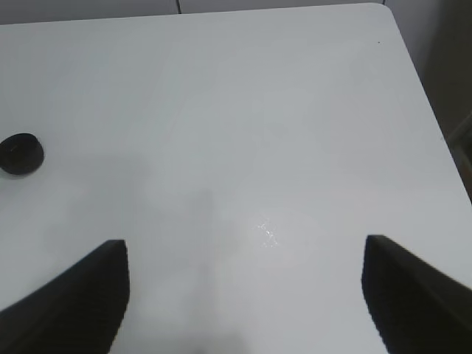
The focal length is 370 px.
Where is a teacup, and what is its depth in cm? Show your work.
Location: (21, 154)
Edges: (22, 133), (22, 175)
Apparent size = 175 - 133 = 42 px
Actual size ~ 5.0 cm
Distance from the camera = focal length * actual size / apparent size = 370 * 5.0 / 42 = 44.0 cm
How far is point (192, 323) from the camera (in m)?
0.333
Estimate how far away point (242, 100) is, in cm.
48.9
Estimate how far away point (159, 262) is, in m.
0.365
